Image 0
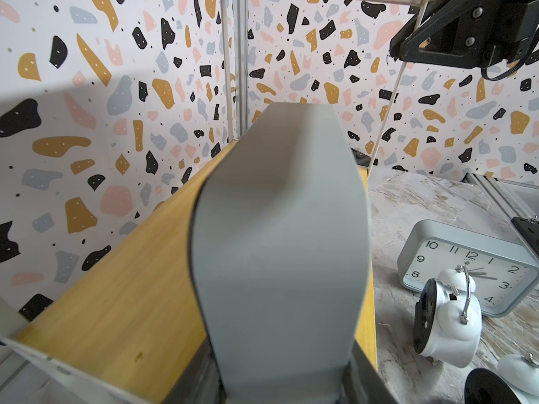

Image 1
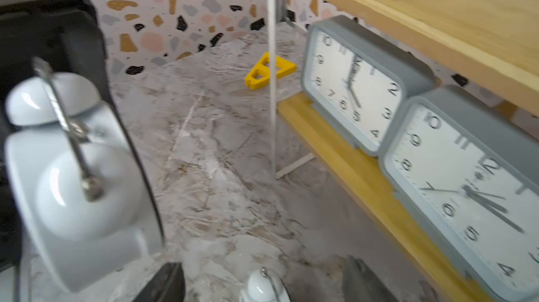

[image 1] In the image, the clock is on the right.
